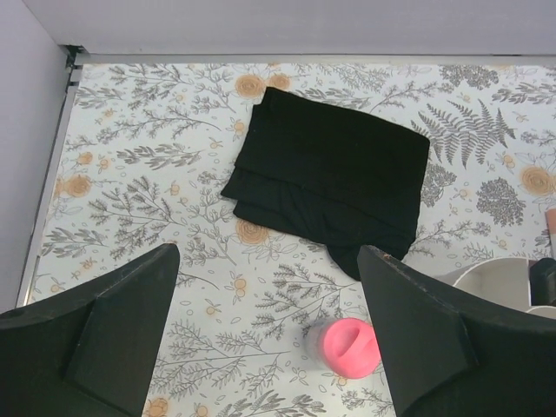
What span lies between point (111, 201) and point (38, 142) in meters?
0.143

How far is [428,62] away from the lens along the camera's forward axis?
482 millimetres

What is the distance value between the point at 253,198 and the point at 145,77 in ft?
0.794

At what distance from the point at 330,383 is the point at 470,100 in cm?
40.5

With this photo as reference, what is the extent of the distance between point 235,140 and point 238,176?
59 mm

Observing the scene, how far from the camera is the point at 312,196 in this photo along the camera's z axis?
0.391 meters

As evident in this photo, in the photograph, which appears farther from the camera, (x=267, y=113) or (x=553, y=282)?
(x=267, y=113)

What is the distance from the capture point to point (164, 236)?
39.6 centimetres

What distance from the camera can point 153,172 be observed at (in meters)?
0.423

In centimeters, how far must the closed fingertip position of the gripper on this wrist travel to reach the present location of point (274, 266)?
24.0

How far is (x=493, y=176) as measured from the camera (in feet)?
1.383

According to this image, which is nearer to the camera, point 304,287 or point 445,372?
point 445,372

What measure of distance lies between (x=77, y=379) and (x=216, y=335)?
0.302 meters

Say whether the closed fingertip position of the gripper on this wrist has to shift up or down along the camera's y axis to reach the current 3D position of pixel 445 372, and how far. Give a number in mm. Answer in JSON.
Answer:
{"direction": "down", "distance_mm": 19}

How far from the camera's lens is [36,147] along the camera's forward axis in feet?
1.445

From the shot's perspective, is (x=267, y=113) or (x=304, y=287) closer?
(x=304, y=287)

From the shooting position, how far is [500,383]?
0.200 feet

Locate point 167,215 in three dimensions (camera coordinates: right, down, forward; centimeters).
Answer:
(-12.3, 0.4, 40.4)

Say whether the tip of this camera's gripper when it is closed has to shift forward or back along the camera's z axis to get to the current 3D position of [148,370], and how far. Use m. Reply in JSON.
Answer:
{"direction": "back", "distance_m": 0.033}

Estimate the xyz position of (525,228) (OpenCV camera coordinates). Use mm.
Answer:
(301, 19, 399)

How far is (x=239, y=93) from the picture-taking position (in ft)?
1.515

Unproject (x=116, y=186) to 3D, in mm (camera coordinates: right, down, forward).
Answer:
(-190, -31, 417)

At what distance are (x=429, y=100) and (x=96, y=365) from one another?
49.3 centimetres

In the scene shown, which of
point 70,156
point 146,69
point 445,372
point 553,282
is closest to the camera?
point 445,372

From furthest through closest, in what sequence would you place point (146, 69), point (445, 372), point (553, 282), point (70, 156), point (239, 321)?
point (146, 69)
point (70, 156)
point (239, 321)
point (553, 282)
point (445, 372)

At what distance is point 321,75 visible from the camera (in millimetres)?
472

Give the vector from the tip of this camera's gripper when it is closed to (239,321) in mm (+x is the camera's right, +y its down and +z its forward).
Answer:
(-33, 99, 216)
